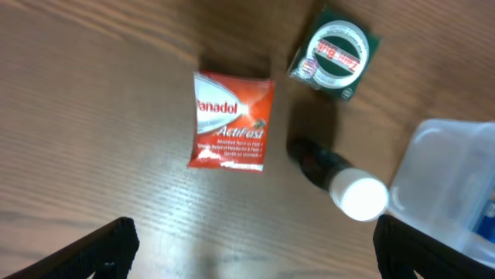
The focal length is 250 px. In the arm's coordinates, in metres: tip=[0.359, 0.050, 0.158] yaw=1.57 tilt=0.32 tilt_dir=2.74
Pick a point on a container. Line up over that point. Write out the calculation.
Container: at (442, 202)
Going straight down, the gripper lands at: (230, 154)
Error right in the picture ≈ 0.178 m
Error up in the picture ≈ -0.037 m
Picture right, in the arm's axes = (cos(yaw), sin(yaw)) = (cos(1.57), sin(1.57)) = (0.001, 1.000)
Picture up, in the arm's axes = (-sin(yaw), cos(yaw)) = (-1.000, 0.001)
Move = error right × picture right + error up × picture up = 0.178 × (0.001, 1.000) + (-0.037) × (-1.000, 0.001) = (0.037, 0.178) m
Target = tip + move = (0.359, 0.050) + (0.037, 0.178) = (0.396, 0.228) m
Distance to move = √(0.037² + 0.178²) = 0.182 m
Already lined up (within 0.02 m)? 0.182 ≥ 0.02, so no
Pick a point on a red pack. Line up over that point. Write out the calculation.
Red pack: at (234, 99)
Going straight down, the gripper lands at: (230, 154)
Error right in the picture ≈ 0.004 m
Error up in the picture ≈ 0.047 m
Picture right, in the arm's axes = (cos(yaw), sin(yaw)) = (cos(1.57), sin(1.57)) = (0.001, 1.000)
Picture up, in the arm's axes = (-sin(yaw), cos(yaw)) = (-1.000, 0.001)
Move = error right × picture right + error up × picture up = 0.004 × (0.001, 1.000) + 0.047 × (-1.000, 0.001) = (-0.047, 0.004) m
Target = tip + move = (0.359, 0.050) + (-0.047, 0.004) = (0.312, 0.054) m
Distance to move = √((-0.047)² + 0.004²) = 0.047 m
Already lined up (within 0.02 m)? 0.047 ≥ 0.02, so no
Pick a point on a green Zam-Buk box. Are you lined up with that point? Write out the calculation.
Green Zam-Buk box: at (336, 51)
Going straight down, the gripper lands at: (230, 154)
Error right in the picture ≈ 0.095 m
Error up in the picture ≈ 0.090 m
Picture right, in the arm's axes = (cos(yaw), sin(yaw)) = (cos(1.57), sin(1.57)) = (0.001, 1.000)
Picture up, in the arm's axes = (-sin(yaw), cos(yaw)) = (-1.000, 0.001)
Move = error right × picture right + error up × picture up = 0.095 × (0.001, 1.000) + 0.090 × (-1.000, 0.001) = (-0.090, 0.095) m
Target = tip + move = (0.359, 0.050) + (-0.090, 0.095) = (0.269, 0.145) m
Distance to move = √((-0.090)² + 0.095²) = 0.131 m
Lined up (within 0.02 m)? 0.131 ≥ 0.02, so no
